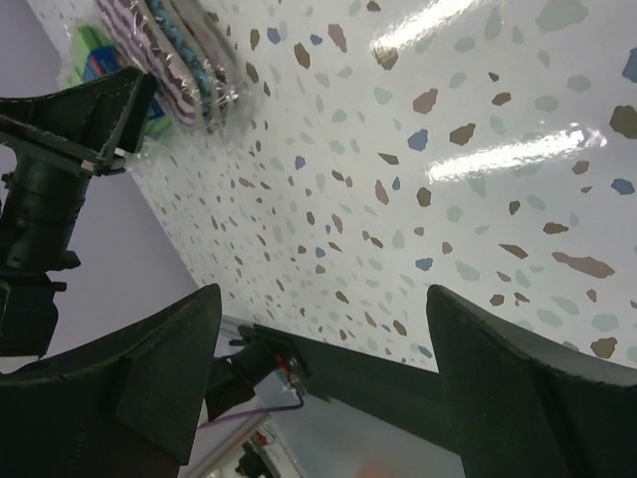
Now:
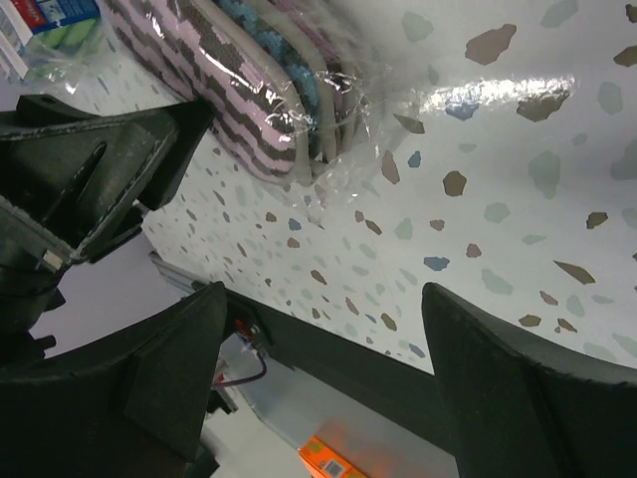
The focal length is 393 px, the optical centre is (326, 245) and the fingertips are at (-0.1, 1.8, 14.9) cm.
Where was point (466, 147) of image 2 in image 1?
[426, 169]
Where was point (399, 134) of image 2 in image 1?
[383, 167]
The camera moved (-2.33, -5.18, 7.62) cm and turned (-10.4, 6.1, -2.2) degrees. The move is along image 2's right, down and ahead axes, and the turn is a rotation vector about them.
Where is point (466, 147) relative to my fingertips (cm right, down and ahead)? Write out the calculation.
In image 1: (426, 169)
Lens distortion: small
Without the rotation = (426, 169) rotated by (10.4, -6.1, 2.2) degrees = (391, 97)
Shift in x = 391 - 466 = -75 px
Pixels from centre = 391 - 326 = 65 px
Depth = (focal length * move right - pixels from centre * move ahead) / shift = (393 * (-2.33) - 65 * 7.62) / (-75) = (-915.69 - 495.3) / (-75) = -1410.99 / (-75) = 18.8 cm
Right of the camera = (x - centre x) * depth / focal length = (466 - 326) * 18.8 / 393 = 6.7 cm
Down from the camera = (y - centre y) * depth / focal length = (147 - 245) * 18.8 / 393 = -4.7 cm
Offset = (right, down, depth) - fingertips = (6.7, -4.7, 18.8) - (-0.1, 1.8, 14.9) = (6.8, -6.5, 3.9) cm
Between the fingers? no
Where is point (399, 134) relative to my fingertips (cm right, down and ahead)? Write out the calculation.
In image 1: (383, 167)
Lens distortion: small
Without the rotation = (383, 167) rotated by (10.4, -6.1, 2.2) degrees = (347, 92)
Shift in x = 347 - 399 = -52 px
Pixels from centre = 347 - 326 = 21 px
Depth = (focal length * move right - pixels from centre * move ahead) / shift = (393 * (-2.33) - 21 * 7.62) / (-52) = (-915.69 - 160.02) / (-52) = -1075.71 / (-52) = 20.7 cm
Right of the camera = (x - centre x) * depth / focal length = (399 - 326) * 20.7 / 393 = 3.8 cm
Down from the camera = (y - centre y) * depth / focal length = (134 - 245) * 20.7 / 393 = -5.8 cm
Offset = (right, down, depth) - fingertips = (3.8, -5.8, 20.7) - (-0.1, 1.8, 14.9) = (3.9, -7.6, 5.8) cm
Between the fingers? no
